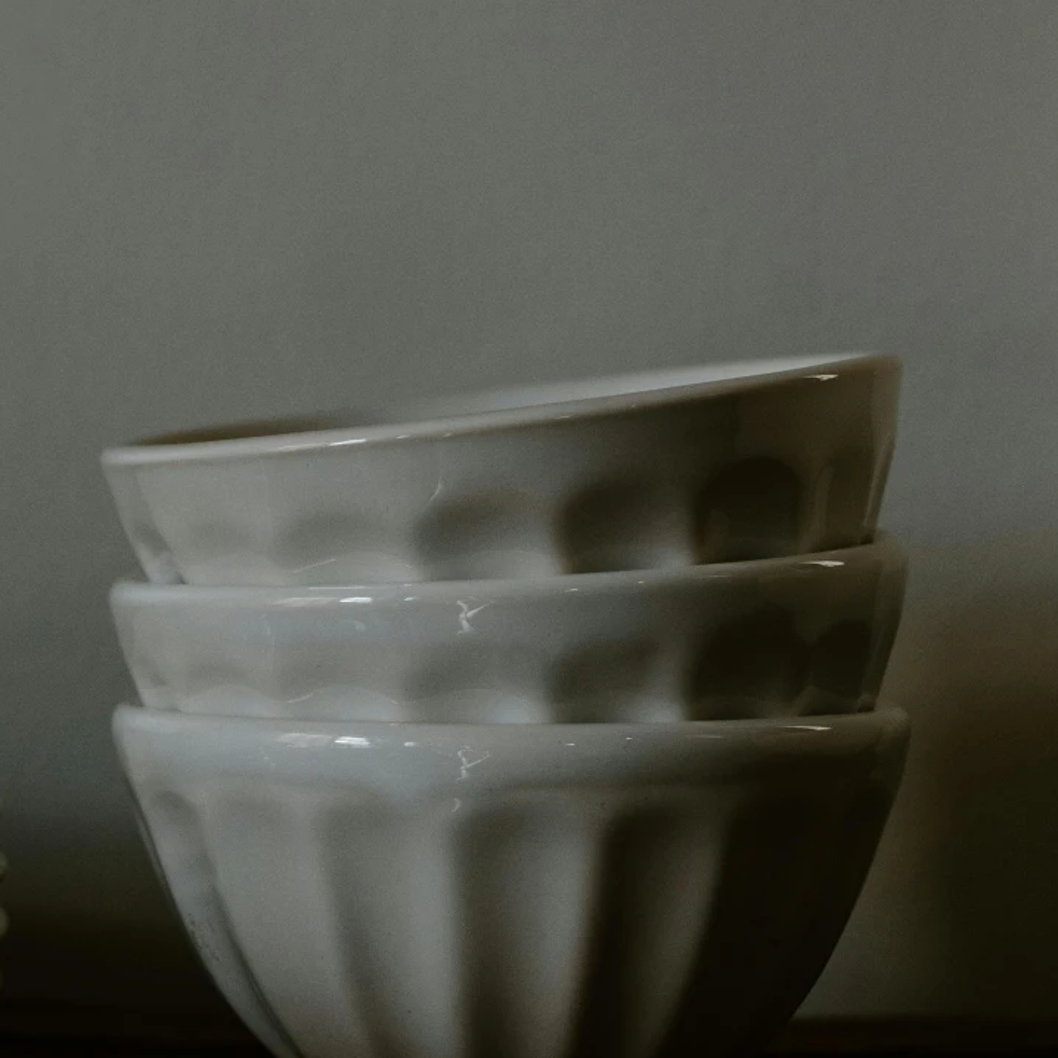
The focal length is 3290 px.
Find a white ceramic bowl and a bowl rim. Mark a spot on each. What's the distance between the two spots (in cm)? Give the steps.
White ceramic bowl: at (511, 909), depth ≈ 57.8 cm
Bowl rim: at (534, 740), depth ≈ 57.0 cm
Offset across the image ≈ 3.0 cm
Depth offset = 57.8 − 57.0 = 0.8 cm
Straight-line distance = √(offset across the image² + depth offset²) = √(3.0² + 0.8²) = 3.1 cm
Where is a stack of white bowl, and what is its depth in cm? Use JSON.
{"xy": [521, 740], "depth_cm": 57.0}
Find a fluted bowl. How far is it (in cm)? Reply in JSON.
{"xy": [529, 647], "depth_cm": 57.3}
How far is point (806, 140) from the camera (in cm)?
75.8
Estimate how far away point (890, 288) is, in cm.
75.8
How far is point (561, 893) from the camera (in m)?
0.576
